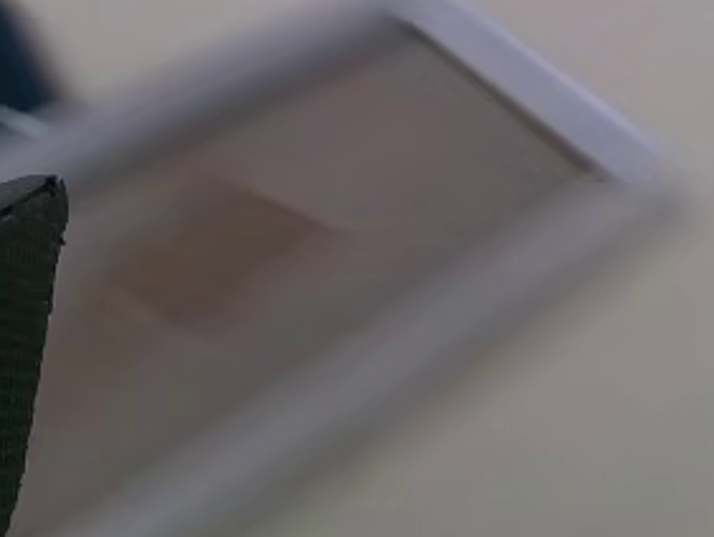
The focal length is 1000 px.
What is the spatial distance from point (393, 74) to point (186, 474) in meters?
0.118

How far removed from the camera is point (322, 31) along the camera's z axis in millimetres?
264

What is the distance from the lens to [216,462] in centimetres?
18.7

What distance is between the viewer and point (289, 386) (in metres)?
0.198

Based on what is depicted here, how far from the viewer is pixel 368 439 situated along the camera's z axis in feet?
0.631

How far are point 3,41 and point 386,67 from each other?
102 mm

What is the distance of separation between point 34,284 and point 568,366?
0.437 feet

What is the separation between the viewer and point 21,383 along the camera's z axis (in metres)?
0.087

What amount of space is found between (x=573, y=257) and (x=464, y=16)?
8.6 cm

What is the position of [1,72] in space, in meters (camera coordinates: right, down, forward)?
(-0.092, -0.050, 0.249)

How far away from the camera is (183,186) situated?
0.228 metres

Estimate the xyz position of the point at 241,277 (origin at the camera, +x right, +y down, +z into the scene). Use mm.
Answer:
(-24, 2, 213)

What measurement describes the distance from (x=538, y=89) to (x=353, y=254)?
0.073 meters

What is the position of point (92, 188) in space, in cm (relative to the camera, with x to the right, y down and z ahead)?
(-6.1, -1.8, 22.7)

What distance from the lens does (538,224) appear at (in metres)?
0.225

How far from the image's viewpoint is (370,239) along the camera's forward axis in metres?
0.220

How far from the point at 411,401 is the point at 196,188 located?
71mm

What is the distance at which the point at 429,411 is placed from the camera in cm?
19.6
